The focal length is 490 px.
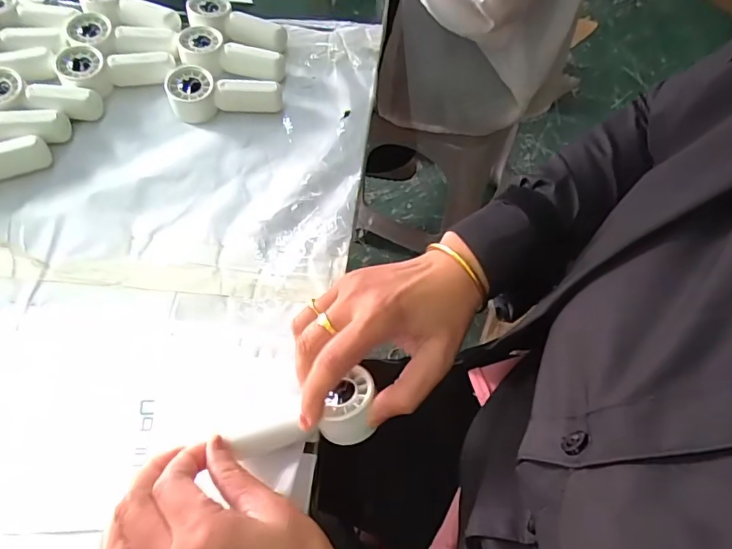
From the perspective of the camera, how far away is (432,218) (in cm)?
133.7

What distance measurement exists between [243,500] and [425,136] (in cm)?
76.1

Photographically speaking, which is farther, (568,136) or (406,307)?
(568,136)

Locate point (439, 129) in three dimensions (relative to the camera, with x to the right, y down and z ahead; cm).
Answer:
(12.9, -25.3, 86.2)

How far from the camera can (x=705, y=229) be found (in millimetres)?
187

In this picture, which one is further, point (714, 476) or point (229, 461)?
point (229, 461)

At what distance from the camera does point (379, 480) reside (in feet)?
1.79

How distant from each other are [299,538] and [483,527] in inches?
4.44

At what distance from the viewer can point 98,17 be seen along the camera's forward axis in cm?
52.2

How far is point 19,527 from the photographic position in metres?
0.33

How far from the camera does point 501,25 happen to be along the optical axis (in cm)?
60.1

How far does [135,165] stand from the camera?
0.47 metres

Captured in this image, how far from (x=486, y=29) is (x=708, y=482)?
1.963ft

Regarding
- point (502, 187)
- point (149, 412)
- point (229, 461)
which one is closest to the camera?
point (229, 461)

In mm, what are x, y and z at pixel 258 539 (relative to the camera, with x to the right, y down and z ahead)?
(-56, 136, 254)

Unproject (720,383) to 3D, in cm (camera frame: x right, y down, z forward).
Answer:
(11.6, 3.6, 16.2)

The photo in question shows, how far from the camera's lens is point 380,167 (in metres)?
1.17

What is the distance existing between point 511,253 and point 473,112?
0.50 m

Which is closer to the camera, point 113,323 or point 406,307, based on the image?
point 406,307

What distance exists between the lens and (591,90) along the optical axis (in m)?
1.53

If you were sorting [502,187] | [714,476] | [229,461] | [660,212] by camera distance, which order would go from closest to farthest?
[714,476] → [660,212] → [229,461] → [502,187]

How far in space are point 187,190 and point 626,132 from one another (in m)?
0.38

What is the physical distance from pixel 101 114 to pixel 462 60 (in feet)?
1.53
